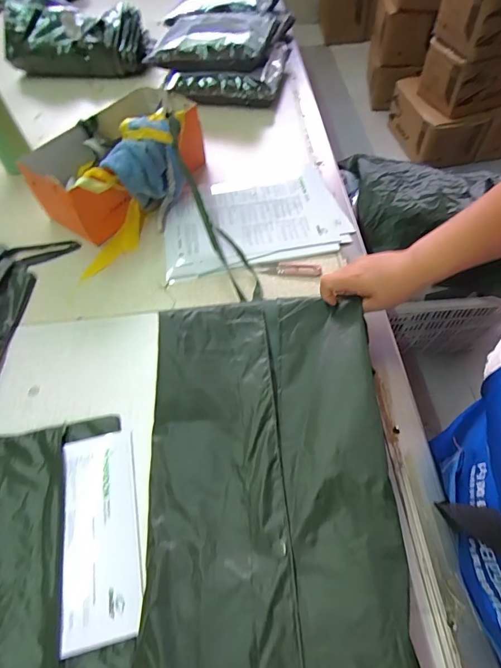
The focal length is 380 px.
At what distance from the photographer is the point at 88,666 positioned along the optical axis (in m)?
0.358

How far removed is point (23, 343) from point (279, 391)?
40.1 centimetres

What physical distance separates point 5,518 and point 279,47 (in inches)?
47.86

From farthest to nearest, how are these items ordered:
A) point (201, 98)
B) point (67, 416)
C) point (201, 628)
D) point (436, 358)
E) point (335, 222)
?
point (436, 358)
point (201, 98)
point (335, 222)
point (67, 416)
point (201, 628)

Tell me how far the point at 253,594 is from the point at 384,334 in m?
0.405

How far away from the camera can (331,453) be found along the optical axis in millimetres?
373

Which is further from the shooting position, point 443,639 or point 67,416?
point 67,416

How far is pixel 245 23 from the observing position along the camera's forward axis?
0.875 meters

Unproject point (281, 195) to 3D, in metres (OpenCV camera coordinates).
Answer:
(0.059, -0.264, 0.714)

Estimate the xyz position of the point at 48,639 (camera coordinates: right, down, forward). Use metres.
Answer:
(-0.198, 0.299, 0.367)

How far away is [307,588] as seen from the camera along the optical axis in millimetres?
314

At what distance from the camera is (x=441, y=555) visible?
0.390 meters

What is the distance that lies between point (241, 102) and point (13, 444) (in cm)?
84.6

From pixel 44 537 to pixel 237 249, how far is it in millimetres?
470

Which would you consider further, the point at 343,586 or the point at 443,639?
the point at 443,639

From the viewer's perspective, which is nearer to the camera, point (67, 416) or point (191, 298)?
point (67, 416)

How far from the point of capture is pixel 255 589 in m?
0.319

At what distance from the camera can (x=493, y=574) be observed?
0.969 feet

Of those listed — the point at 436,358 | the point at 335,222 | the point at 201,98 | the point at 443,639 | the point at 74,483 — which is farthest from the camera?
the point at 436,358

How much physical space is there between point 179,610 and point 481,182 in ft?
4.280

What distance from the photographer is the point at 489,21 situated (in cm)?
173.5

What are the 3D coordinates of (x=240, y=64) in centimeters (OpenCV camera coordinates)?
(-2.2, -60.3, 84.0)

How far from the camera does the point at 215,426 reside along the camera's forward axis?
41.0 cm
